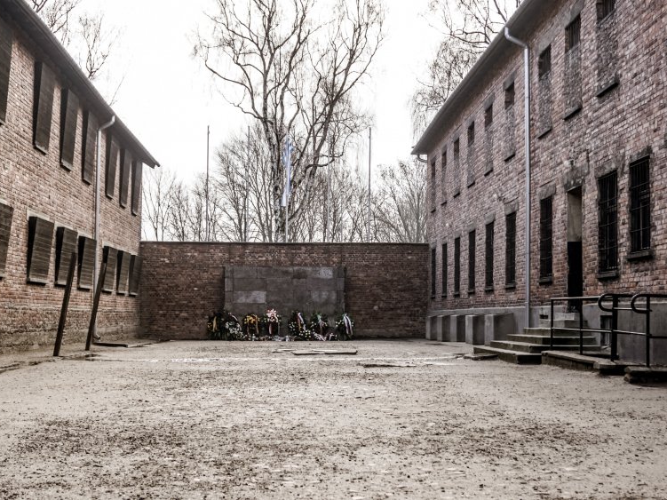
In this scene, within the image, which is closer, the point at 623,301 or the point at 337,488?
the point at 337,488

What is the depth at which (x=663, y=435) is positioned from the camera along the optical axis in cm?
590

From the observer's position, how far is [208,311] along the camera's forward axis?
28545 mm

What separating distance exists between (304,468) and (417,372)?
23.8ft

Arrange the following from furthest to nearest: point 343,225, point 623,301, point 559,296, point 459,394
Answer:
point 343,225 > point 559,296 > point 623,301 > point 459,394

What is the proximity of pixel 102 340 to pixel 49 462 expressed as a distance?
61.9 feet

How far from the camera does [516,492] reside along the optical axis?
4.13 metres

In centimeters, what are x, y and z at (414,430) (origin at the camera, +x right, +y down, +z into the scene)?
(59, 132, 609)

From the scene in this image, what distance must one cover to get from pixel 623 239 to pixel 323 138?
2191 cm

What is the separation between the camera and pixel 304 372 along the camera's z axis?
11721mm

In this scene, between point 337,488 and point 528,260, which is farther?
point 528,260

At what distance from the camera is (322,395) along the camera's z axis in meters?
8.50

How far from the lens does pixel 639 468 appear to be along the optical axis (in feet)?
15.5

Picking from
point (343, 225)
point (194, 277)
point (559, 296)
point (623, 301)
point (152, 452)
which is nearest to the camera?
point (152, 452)

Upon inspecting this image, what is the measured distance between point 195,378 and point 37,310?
28.6 ft

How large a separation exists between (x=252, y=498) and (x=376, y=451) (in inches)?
55.2

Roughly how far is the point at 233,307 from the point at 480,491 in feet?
80.9

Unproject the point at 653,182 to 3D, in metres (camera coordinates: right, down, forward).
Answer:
(4.91, -1.04, 12.87)

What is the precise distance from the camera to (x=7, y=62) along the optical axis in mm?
15739

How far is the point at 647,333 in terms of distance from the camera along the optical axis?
10281 millimetres

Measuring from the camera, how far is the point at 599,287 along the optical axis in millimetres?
14862

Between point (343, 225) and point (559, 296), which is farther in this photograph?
point (343, 225)

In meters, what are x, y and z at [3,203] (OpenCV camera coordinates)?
(-6.32, -0.88, 15.78)
